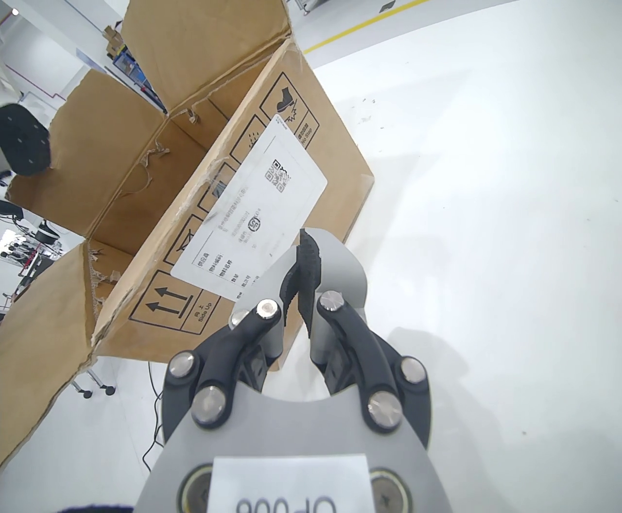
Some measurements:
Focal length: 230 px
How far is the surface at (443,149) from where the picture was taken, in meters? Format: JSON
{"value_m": 0.227}
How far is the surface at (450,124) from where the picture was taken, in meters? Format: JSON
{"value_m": 0.234}
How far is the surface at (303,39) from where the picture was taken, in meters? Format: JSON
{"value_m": 2.401}
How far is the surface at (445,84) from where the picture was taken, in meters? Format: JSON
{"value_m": 0.259}
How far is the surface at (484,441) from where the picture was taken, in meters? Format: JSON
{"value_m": 0.127}
